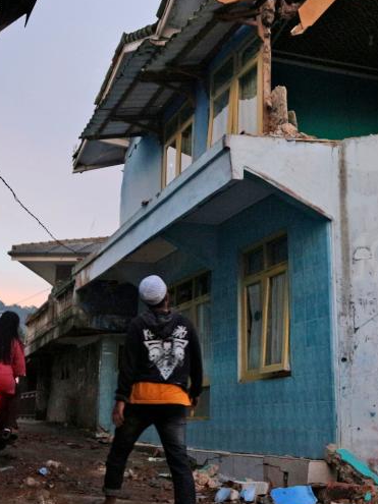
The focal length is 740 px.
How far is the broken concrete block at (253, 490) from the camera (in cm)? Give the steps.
Edges: (238, 491), (269, 488)
Real size ≈ 30.9 cm
Apparent size = √((269 - 238)² + (491 - 488)²) = 31 px
Depth = focal length × real size / apparent size = 740 × 30.9 / 31 = 737.6 cm
